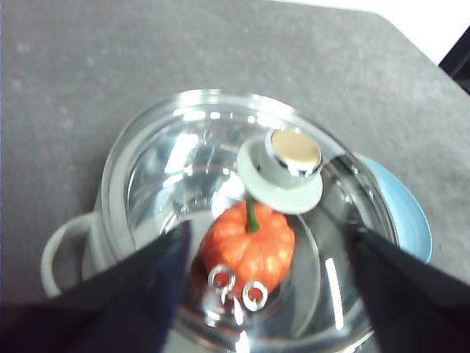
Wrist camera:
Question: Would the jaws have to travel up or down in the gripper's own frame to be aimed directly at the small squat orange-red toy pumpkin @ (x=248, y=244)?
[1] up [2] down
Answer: [2]

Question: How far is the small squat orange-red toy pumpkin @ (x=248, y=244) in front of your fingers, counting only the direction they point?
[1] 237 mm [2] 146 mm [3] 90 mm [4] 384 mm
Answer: [2]

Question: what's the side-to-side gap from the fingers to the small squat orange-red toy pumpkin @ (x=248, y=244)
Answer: 17 mm to the left

